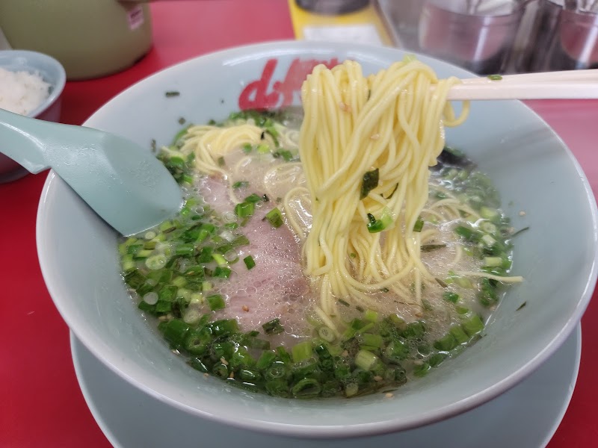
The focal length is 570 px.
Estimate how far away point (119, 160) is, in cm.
21.3
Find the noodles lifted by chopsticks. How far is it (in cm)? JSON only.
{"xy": [371, 176], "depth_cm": 20.0}
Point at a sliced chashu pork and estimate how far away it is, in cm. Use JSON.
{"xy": [267, 272], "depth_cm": 22.0}
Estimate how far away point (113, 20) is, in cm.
30.7
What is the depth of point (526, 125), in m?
0.227
